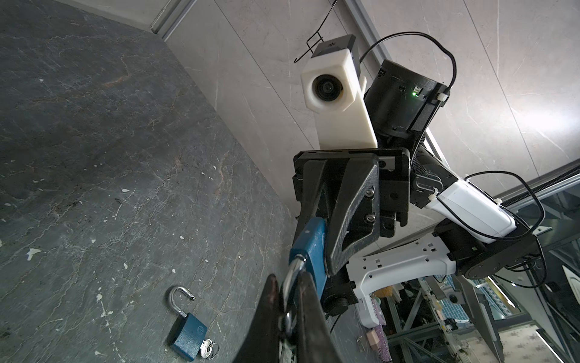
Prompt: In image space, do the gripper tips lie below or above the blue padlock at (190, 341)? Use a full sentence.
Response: The gripper tips appear above the blue padlock at (190, 341) in the photo.

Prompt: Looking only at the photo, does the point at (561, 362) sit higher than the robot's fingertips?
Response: No.

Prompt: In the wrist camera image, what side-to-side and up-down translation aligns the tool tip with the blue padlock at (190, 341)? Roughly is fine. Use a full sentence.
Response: You point straight at the blue padlock at (190, 341) after moving 12 cm to the left and 21 cm down.

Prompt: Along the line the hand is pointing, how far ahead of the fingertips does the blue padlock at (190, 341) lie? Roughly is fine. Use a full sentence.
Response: To be level with the blue padlock at (190, 341), the gripper must still advance 8 cm.

